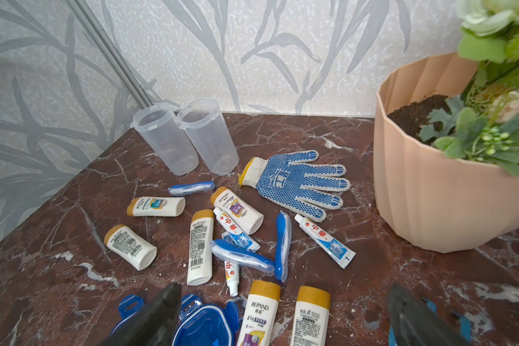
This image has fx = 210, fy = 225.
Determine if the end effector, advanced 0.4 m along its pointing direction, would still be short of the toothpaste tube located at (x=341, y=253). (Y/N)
N
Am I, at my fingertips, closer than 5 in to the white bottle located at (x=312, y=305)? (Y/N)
N
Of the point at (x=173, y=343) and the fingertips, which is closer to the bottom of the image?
The point at (x=173, y=343) is nearer the bottom of the image than the fingertips.
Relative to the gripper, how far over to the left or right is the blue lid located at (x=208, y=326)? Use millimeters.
Probably 103 mm to the left.
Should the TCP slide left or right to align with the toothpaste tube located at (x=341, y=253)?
Right!
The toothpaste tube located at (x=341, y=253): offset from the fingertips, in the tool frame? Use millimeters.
It's 85 mm to the right, 147 mm down and 163 mm forward in the gripper's frame.
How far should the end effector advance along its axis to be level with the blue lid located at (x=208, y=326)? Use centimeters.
Still 10.3 cm.
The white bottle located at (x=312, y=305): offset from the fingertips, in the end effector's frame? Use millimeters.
Measured from the fingertips in the gripper frame, the white bottle located at (x=312, y=305) lies 36 mm to the right, 162 mm down and 98 mm forward.
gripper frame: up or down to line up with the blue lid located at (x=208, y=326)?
To aim directly at the blue lid located at (x=208, y=326), the end effector must shift, in its own frame, down.
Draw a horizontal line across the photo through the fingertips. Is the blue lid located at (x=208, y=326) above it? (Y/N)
N.
